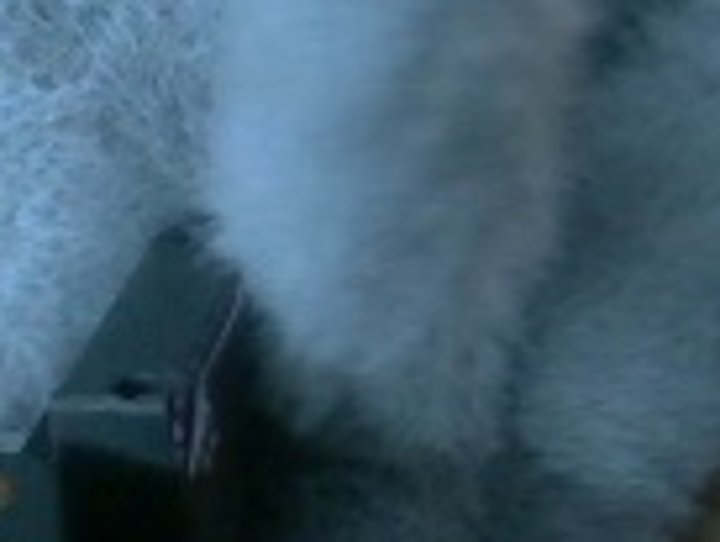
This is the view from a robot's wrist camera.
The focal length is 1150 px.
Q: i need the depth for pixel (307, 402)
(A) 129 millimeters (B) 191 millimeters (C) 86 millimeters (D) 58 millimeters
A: C
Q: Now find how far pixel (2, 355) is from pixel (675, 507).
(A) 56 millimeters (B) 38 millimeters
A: A
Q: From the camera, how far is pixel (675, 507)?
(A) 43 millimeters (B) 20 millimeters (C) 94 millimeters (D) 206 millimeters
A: C
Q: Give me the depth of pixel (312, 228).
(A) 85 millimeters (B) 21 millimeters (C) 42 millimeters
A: A
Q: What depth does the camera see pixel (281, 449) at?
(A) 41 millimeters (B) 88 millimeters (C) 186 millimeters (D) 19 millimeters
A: B
